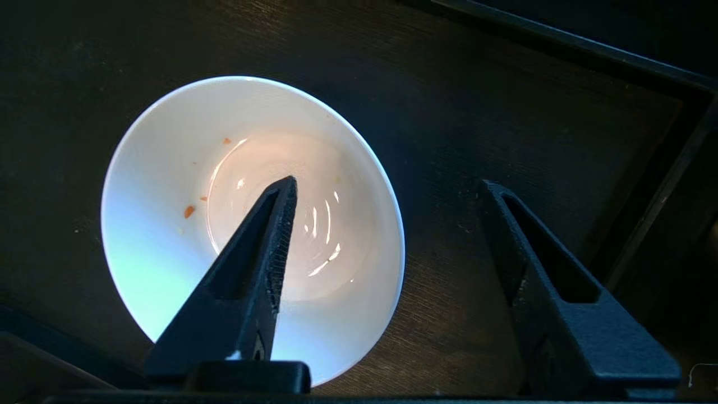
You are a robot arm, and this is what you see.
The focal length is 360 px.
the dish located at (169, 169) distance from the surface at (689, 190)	22.8 centimetres
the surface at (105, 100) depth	20.0 centimetres
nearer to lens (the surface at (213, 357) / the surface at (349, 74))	the surface at (213, 357)
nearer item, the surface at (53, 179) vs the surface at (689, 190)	the surface at (689, 190)
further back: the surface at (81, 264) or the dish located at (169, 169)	the surface at (81, 264)
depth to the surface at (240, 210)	18.8 centimetres
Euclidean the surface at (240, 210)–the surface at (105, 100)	10.0 centimetres
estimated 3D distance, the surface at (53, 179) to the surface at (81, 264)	5.3 centimetres
